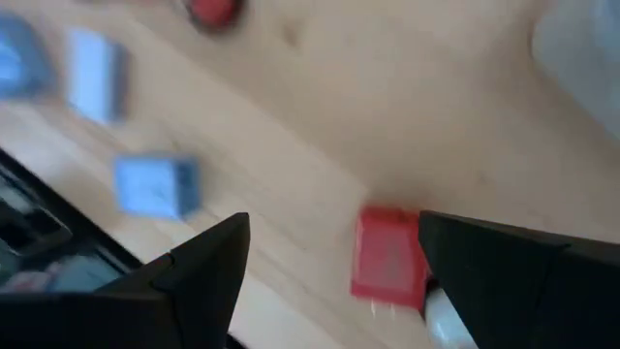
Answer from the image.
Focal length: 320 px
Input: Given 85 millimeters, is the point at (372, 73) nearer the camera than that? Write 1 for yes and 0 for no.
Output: 0
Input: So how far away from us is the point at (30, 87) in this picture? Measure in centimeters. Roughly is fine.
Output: 26 centimeters.
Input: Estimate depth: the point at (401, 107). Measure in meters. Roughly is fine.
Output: 0.19 meters.
